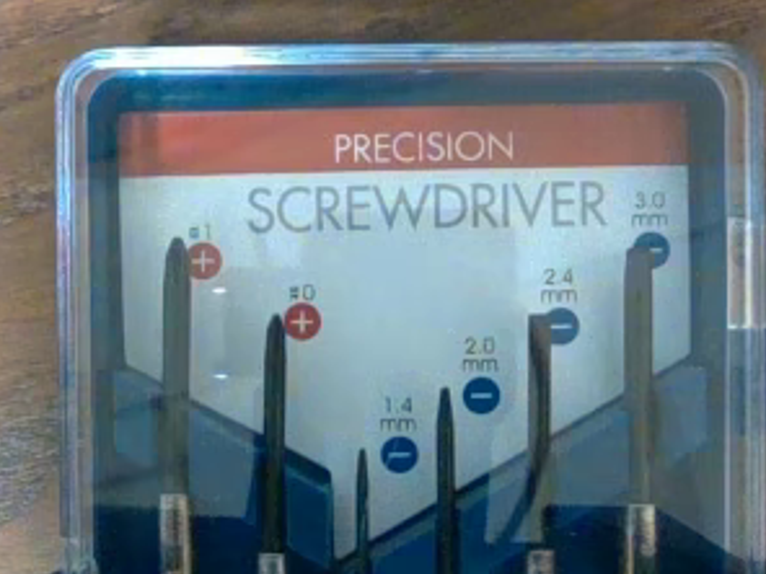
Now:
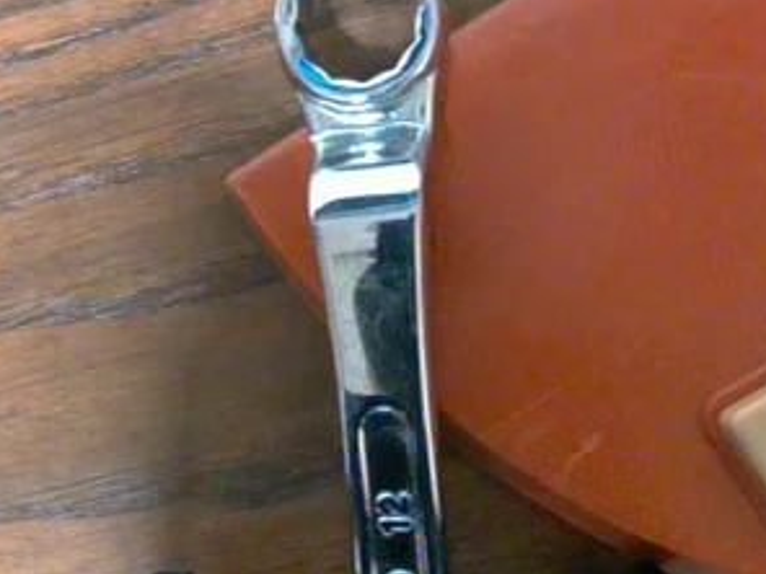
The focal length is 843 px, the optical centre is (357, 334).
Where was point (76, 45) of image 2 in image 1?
out of view
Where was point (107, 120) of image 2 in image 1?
out of view
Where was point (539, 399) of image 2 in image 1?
out of view
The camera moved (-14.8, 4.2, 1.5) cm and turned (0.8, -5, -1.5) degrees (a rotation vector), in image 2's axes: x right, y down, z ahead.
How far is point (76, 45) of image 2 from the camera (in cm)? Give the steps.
In image 1: out of view, so can't triangulate
Depth ≈ 10.7 cm
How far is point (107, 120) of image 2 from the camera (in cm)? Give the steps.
In image 1: out of view, so can't triangulate
Depth ≈ 10.7 cm
